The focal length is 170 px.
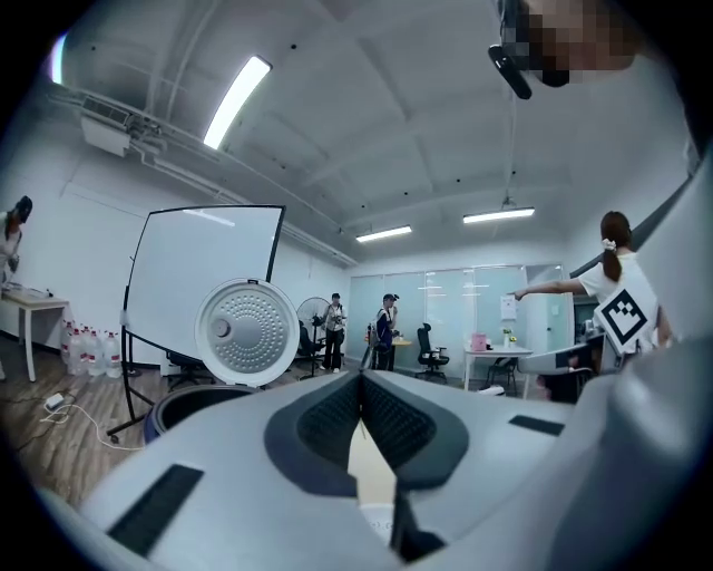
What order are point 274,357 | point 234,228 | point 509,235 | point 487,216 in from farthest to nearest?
point 509,235
point 487,216
point 234,228
point 274,357

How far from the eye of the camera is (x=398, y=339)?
340.5 cm

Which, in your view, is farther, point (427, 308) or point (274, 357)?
point (427, 308)

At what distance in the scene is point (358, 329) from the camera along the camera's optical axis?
14.683 feet

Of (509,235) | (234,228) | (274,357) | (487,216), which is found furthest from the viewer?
(509,235)

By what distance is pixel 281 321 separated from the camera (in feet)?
1.293

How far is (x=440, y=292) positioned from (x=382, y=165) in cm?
286.5

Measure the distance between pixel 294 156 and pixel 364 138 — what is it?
1.261m

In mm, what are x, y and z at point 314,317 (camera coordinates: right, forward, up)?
(-701, 2657, -479)

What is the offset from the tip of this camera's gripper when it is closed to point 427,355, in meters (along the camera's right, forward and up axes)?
(1.315, 2.821, -1.228)

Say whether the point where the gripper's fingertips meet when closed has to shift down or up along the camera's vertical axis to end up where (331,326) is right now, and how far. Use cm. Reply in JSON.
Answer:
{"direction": "down", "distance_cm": 65.6}

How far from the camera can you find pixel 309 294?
3.922 m

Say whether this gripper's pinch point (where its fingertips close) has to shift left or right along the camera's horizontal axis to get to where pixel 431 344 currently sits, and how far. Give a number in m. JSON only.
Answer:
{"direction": "right", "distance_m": 1.612}

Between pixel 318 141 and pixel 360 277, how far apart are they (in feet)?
11.293

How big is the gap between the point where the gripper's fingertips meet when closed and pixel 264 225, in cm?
93.8

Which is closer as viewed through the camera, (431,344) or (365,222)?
(431,344)

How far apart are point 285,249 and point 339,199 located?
1662 millimetres

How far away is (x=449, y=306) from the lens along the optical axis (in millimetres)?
3388

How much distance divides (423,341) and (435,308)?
2.812ft

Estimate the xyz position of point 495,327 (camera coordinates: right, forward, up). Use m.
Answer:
(2.812, 2.819, -0.806)

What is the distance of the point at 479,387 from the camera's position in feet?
7.737

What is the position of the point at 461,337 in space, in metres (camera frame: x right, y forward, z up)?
(2.183, 3.115, -1.038)

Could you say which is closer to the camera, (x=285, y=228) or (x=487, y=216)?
(x=487, y=216)

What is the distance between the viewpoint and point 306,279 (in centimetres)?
389.3

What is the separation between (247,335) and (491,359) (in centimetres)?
402.3

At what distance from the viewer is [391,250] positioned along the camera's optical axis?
4450mm

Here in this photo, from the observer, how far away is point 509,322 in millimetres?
2667
